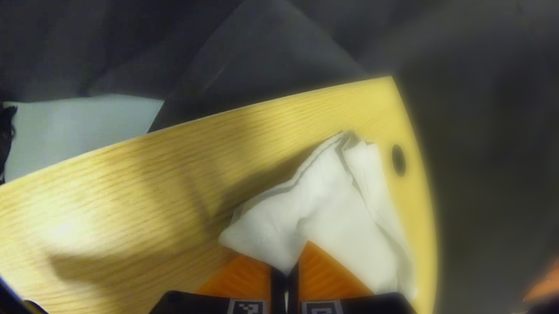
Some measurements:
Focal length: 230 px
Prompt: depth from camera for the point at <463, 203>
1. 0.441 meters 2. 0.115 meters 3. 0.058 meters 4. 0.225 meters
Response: 4. 0.225 meters

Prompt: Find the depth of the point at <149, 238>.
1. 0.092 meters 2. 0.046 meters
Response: 1. 0.092 meters

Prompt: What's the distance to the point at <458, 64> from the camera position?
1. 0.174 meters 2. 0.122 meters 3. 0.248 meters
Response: 1. 0.174 meters

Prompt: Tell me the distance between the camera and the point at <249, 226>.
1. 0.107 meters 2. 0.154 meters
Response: 1. 0.107 meters

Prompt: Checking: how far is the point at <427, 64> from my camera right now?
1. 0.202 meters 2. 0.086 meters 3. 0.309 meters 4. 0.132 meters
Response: 1. 0.202 meters

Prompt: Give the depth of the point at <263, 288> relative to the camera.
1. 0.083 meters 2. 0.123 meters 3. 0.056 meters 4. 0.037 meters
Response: 1. 0.083 meters

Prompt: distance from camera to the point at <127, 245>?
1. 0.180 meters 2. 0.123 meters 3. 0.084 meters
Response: 3. 0.084 meters

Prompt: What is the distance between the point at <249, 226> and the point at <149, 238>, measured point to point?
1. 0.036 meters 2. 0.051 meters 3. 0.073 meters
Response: 2. 0.051 meters

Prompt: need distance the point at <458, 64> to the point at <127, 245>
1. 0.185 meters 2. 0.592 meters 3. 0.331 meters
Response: 3. 0.331 meters

